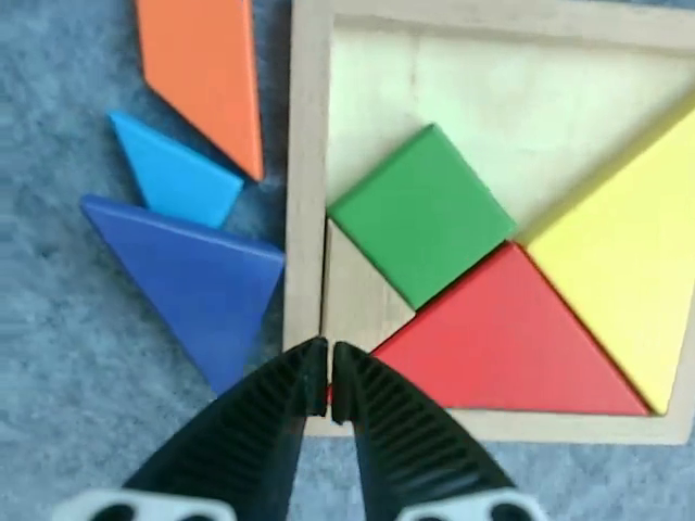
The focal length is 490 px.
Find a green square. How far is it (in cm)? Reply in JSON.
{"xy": [420, 212], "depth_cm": 12.3}
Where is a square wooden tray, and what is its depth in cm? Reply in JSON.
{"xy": [305, 164], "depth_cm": 12.1}
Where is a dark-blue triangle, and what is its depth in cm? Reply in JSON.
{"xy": [191, 276], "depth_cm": 11.8}
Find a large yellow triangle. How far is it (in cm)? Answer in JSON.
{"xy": [620, 261], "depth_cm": 13.0}
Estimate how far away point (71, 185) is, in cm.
12.6
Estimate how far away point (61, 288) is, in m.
0.132
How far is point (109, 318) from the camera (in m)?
0.135
